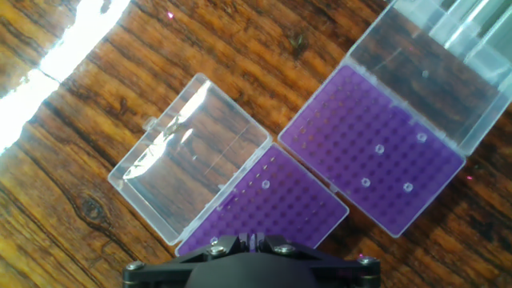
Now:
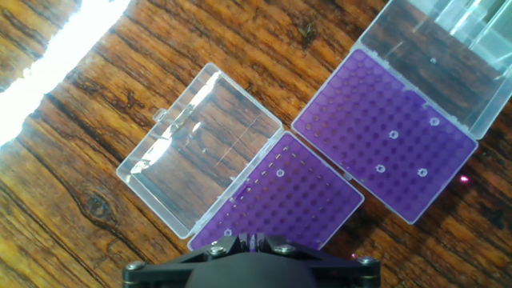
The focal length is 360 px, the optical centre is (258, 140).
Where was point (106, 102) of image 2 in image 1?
[99, 108]
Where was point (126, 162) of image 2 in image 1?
[118, 167]
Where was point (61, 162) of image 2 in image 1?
[57, 165]
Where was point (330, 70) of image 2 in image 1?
[320, 82]
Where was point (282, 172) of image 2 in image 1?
[267, 183]
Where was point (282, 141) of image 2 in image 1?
[269, 152]
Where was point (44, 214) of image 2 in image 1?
[41, 215]
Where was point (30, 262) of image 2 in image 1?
[28, 261]
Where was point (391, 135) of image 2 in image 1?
[377, 150]
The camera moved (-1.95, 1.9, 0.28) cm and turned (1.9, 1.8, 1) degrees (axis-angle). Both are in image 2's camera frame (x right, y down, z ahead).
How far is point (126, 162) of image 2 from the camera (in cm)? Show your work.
Match in image 1: (118, 167)
Lens distortion: small
Corrected for the turn = (118, 167) rotated by (-1.9, -1.8, -1) degrees = (105, 182)
Parallax in x = 105 - 126 = -21 px
Pixels from centre = 105 - 258 = -153 px
Depth = (focal length × move right - pixels from centre × move ahead) / parallax = (360 × (-1.95) - (-153) × 0.28) / (-21) = (-702 - (-42.84)) / (-21) = -659.16 / (-21) = 31.4 cm
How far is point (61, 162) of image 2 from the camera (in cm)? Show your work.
Match in image 1: (57, 165)
Lens distortion: small
Corrected for the turn = (57, 165) rotated by (-1.9, -1.8, -1) degrees = (42, 181)
Parallax in x = 42 - 61 = -19 px
Pixels from centre = 42 - 258 = -216 px
Depth = (focal length × move right - pixels from centre × move ahead) / parallax = (360 × (-1.95) - (-216) × 0.28) / (-19) = (-702 - (-60.48)) / (-19) = -641.52 / (-19) = 33.8 cm
